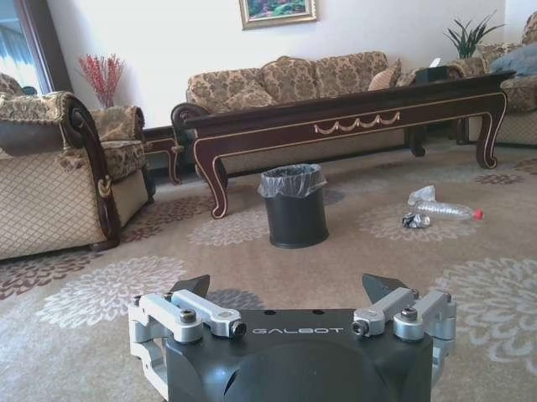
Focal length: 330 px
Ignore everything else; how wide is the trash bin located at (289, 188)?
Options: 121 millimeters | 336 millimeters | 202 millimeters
202 millimeters
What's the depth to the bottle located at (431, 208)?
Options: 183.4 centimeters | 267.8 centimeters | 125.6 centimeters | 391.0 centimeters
125.6 centimeters
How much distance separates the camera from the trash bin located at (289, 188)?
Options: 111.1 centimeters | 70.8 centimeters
111.1 centimeters
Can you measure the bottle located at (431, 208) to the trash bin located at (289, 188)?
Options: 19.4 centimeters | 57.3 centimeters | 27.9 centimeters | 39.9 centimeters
57.3 centimeters
